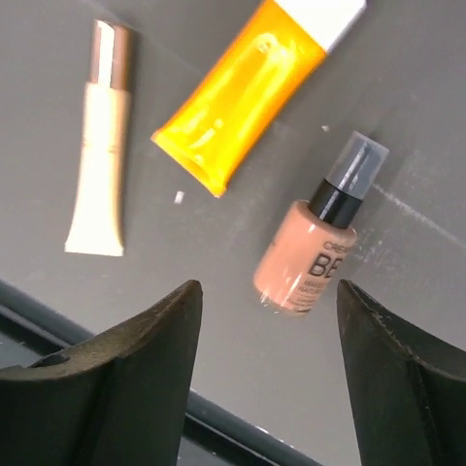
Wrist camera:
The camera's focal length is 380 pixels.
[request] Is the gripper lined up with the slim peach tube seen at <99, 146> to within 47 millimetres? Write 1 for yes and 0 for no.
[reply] 0
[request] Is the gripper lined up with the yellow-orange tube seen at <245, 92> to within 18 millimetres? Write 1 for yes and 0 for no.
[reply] 0
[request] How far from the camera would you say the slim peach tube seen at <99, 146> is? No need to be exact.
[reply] 199 millimetres
